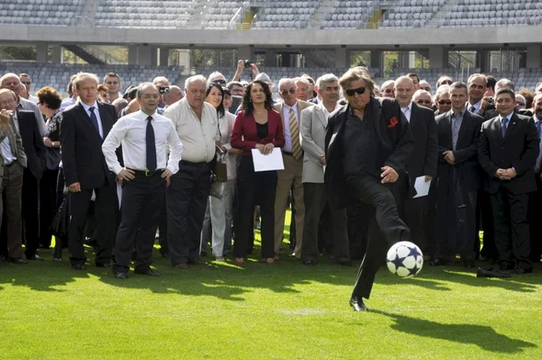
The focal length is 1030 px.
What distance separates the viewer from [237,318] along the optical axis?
28.0 feet

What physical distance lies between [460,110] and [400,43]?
22272 mm

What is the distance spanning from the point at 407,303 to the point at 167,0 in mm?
29435

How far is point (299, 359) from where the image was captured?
7.14m

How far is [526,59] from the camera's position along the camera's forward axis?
110ft

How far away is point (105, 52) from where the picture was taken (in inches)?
1537

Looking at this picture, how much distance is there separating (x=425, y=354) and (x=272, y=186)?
481 centimetres

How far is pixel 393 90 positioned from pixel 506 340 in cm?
531

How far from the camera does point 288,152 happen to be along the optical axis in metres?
12.3

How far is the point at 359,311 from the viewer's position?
880cm

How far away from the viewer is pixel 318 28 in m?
35.0

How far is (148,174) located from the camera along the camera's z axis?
10.7 meters

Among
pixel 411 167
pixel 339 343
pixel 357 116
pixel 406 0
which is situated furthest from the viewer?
pixel 406 0

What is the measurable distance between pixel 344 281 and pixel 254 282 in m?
0.93

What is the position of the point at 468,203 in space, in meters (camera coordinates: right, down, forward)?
(2.26, 0.27, 11.79)

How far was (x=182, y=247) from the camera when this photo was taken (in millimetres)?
11549

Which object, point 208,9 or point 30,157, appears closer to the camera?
point 30,157

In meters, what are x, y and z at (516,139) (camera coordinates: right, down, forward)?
(2.70, -0.45, 11.33)

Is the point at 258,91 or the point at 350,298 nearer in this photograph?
the point at 350,298

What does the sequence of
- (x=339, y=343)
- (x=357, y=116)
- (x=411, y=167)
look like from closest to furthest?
(x=339, y=343)
(x=357, y=116)
(x=411, y=167)

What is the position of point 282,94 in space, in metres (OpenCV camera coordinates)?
(0.14, -1.03, 12.36)

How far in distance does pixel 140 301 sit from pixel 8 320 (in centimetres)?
128
